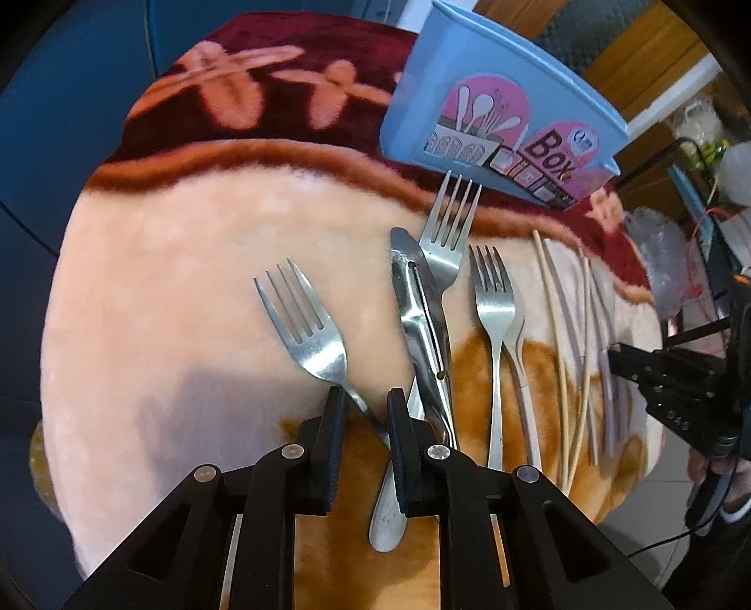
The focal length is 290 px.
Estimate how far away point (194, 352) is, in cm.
10.9
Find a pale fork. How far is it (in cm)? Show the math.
Pixel: (311, 337)
Endpoints: (306, 370), (344, 347)
Apparent size = √((344 − 306)² + (370 − 347)²) = 44 px
Actual size ≈ 1.9 cm
Depth = focal length × actual size ÷ apparent size = 290 × 1.9 ÷ 44 = 12.5 cm
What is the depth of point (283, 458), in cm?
7.3
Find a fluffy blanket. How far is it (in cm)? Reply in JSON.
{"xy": [249, 159], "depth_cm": 13.5}
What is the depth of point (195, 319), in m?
0.112
